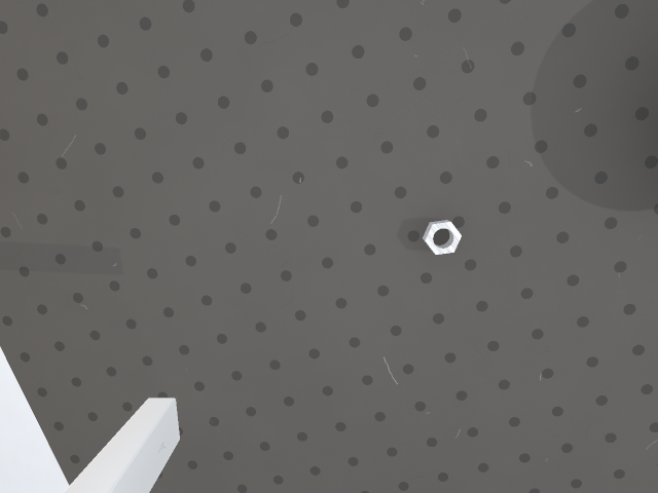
Q: What depth would a depth sensor at the camera report for the nut at (449, 243)? Use a full sentence.
A: The nut at (449, 243) lies at roughly 0.162m from the camera.
Q: The spot at pixel (152, 353) vs the spot at pixel (217, 29): how much deeper into the scene is the first? Use a full sentence.
A: The difference in camera distance, the spot at pixel (152, 353) minus the spot at pixel (217, 29), is 0.029m.
Q: whether the spot at pixel (616, 26) is farther from the viewer than the spot at pixel (71, 274)
Yes or no?
A: No
Q: Please report the distance between the lens and the spot at pixel (514, 233). Use a full sentence.
A: From the lens, the spot at pixel (514, 233) is about 0.165m away.
Q: Between the nut at (449, 243) and the spot at pixel (152, 353), what's the distance? Use a full sentence.
A: A string stretched from the nut at (449, 243) to the spot at pixel (152, 353) would measure 0.145m.
